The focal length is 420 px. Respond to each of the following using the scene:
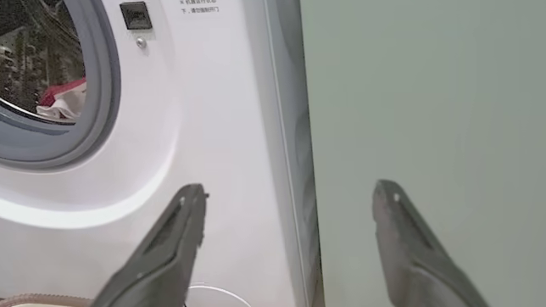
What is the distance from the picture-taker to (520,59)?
278mm

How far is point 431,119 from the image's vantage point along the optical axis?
322mm

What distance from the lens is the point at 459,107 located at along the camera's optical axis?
31.0cm

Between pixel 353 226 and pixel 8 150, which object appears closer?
pixel 353 226

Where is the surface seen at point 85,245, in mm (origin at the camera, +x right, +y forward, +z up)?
(-239, 538, -119)

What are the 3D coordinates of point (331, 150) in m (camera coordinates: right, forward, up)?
(0.052, 0.362, 0.001)

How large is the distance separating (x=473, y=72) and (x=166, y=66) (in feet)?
0.817

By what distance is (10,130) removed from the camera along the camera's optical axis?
51.8 centimetres

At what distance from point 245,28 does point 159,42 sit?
0.087 metres

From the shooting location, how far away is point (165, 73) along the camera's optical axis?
1.199 ft

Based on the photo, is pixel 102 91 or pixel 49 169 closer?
pixel 102 91

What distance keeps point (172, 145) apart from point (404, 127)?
0.214 m

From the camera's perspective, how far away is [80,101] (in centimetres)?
55.3

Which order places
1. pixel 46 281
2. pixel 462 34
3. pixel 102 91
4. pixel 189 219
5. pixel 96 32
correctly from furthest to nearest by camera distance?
pixel 46 281, pixel 102 91, pixel 96 32, pixel 462 34, pixel 189 219

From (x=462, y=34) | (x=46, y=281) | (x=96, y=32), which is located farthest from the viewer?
(x=46, y=281)

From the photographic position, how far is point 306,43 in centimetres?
30.3

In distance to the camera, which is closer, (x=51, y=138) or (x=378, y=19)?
(x=378, y=19)

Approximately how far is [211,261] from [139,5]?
1.000 feet

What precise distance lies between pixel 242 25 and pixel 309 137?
0.130 m

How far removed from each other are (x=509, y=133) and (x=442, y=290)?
0.295 meters

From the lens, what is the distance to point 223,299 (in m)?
0.553

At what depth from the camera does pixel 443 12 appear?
26.9cm

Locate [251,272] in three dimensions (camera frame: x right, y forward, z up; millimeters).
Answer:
(-25, 501, -143)
